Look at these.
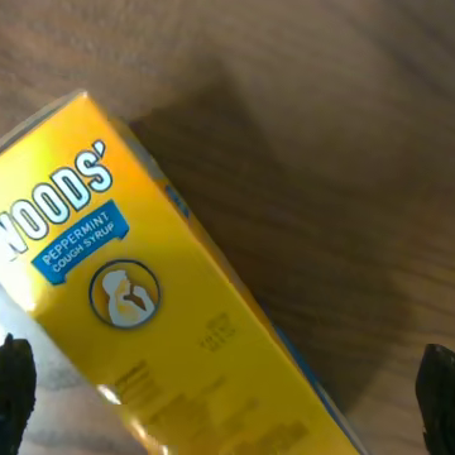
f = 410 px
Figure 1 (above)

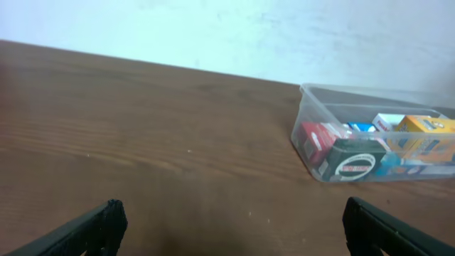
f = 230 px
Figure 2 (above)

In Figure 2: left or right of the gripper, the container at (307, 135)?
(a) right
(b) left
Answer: a
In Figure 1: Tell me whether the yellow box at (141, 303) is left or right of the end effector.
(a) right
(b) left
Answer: b
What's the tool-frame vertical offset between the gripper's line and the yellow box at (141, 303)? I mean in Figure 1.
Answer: Up 0.7 inches
